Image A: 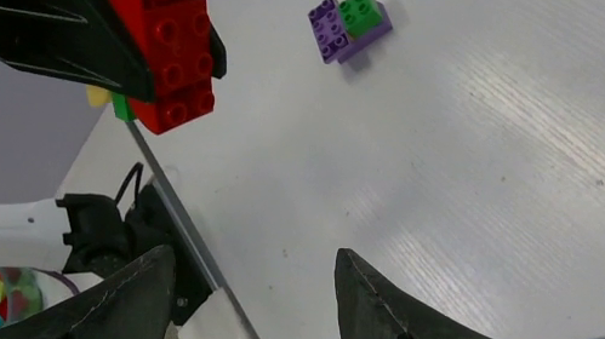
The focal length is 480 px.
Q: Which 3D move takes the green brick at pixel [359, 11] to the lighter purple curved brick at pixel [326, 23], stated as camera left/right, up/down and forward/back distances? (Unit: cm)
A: left: 2.7; down: 0.2; forward: 2.6
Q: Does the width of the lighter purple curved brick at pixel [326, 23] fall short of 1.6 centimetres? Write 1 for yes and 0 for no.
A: 0
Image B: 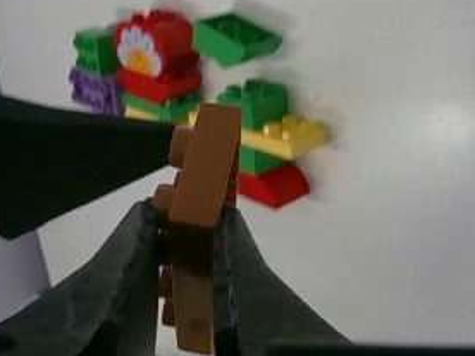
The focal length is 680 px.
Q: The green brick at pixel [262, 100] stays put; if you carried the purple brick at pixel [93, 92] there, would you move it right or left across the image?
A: right
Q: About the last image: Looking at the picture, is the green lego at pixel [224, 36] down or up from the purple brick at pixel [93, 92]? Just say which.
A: up
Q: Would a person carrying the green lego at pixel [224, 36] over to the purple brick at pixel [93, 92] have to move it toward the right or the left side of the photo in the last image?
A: left
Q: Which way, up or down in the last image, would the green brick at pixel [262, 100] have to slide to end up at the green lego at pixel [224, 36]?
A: up
